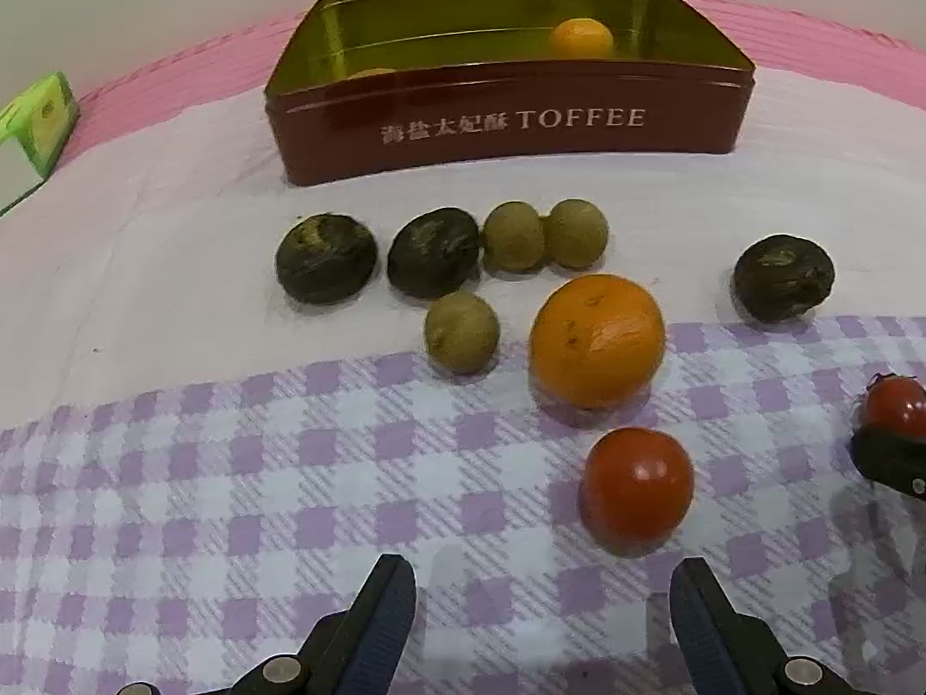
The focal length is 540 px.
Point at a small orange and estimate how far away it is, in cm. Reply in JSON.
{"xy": [597, 343], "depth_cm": 14.8}
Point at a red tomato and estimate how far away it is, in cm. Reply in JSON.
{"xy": [640, 479], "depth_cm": 13.6}
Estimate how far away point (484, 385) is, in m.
0.175
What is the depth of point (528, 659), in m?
0.138
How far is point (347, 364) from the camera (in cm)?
17.7
